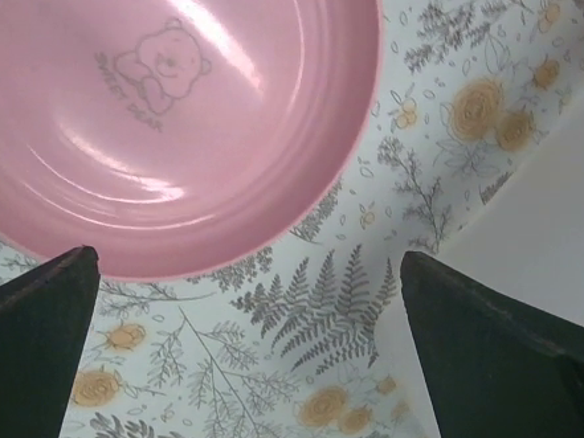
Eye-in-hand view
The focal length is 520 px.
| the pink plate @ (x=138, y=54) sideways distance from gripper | left by 5.0cm |
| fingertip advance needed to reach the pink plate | 11.1cm |
